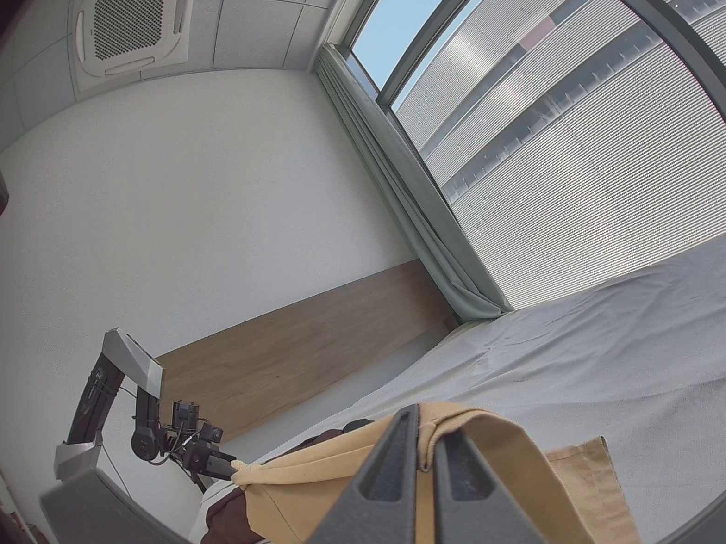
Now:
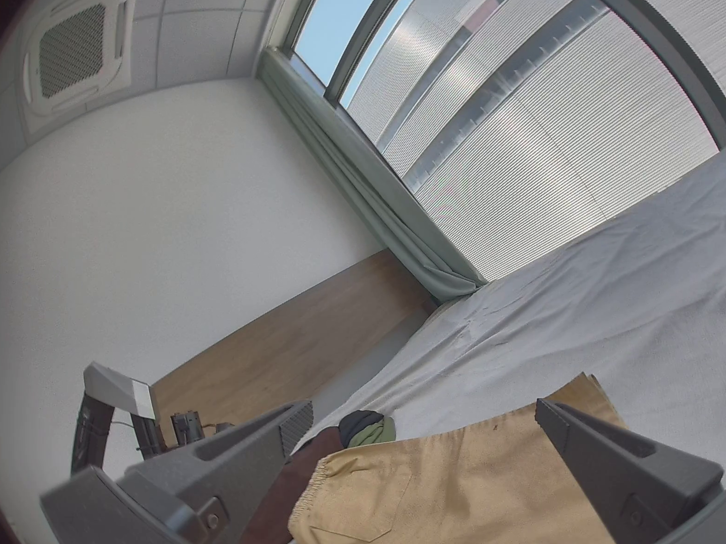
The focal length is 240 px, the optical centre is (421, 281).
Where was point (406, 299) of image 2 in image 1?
[429, 312]
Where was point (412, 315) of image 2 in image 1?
[433, 329]
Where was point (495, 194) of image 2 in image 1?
[534, 223]
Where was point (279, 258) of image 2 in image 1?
[312, 253]
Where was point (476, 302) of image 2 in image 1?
[499, 329]
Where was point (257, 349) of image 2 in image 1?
[276, 338]
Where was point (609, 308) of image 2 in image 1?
[632, 367]
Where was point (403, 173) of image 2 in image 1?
[443, 183]
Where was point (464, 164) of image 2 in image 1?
[507, 188]
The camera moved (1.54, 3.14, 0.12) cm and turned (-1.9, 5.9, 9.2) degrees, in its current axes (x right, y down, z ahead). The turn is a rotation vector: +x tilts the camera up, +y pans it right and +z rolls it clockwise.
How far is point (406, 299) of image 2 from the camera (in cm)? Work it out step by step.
Match in image 1: (429, 312)
Lens distortion: small
With the camera's turn undone = (429, 312) rotated by (1.9, -5.9, -9.2) degrees = (409, 304)
Disparity in y = 304 - 299 = 5 px, too small to triangulate
Depth by eye ≈ 133.2 cm
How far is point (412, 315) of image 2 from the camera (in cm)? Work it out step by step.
Match in image 1: (433, 329)
Lens distortion: small
With the camera's turn undone = (433, 329) rotated by (1.9, -5.9, -9.2) degrees = (415, 320)
Disparity in y = 320 - 315 = 5 px, too small to triangulate
Depth by eye ≈ 130.7 cm
